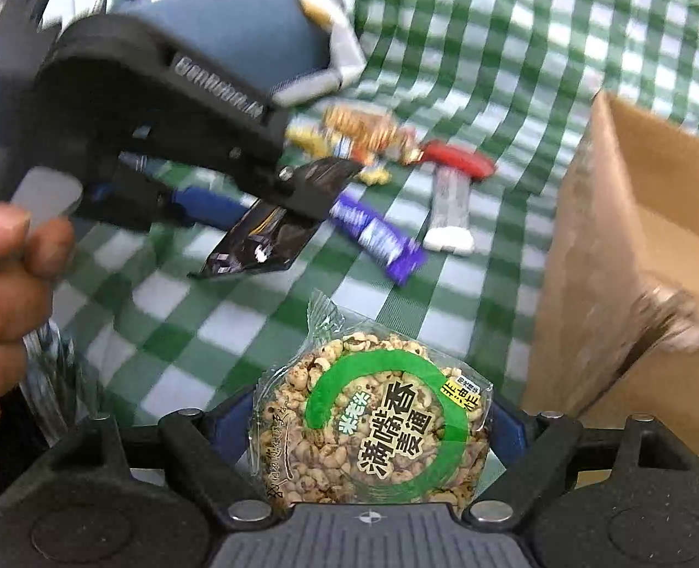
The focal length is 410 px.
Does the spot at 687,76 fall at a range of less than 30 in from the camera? Yes.
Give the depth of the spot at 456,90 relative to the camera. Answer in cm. 57.4
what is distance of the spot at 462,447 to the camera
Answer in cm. 10.3
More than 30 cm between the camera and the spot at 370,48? Yes.
